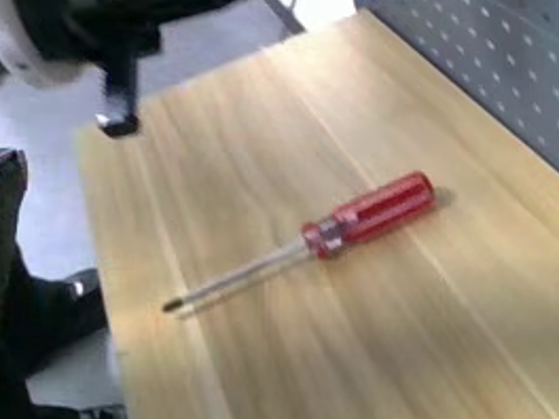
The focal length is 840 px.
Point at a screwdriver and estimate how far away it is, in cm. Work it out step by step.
Position in the image: (386, 208)
Edge pixels: (163, 309), (431, 188)
Apparent span = √((431 - 163)² + (309 - 188)²) = 294 px
Actual span ≈ 17.7 cm
Depth = focal length · actual span / apparent span = 840 · 17.7 / 294 = 50.6 cm
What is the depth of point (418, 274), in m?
0.467
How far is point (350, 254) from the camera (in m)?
0.496
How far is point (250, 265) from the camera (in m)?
0.506
